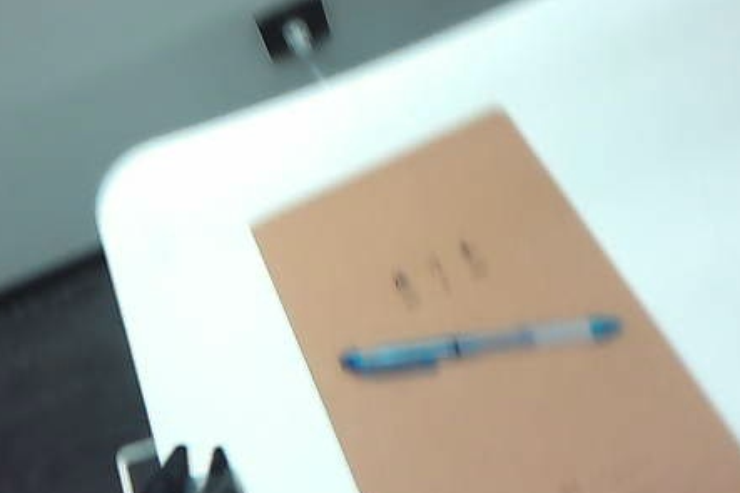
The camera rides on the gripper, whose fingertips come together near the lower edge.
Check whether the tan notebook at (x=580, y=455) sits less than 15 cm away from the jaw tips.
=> no
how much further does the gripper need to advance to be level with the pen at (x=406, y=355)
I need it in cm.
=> 26.1
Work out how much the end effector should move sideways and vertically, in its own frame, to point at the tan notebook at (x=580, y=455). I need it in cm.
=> right 16.4 and down 23.2
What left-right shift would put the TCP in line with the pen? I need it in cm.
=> right 8.4
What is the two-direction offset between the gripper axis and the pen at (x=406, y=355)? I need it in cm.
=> right 8.4 and down 21.9
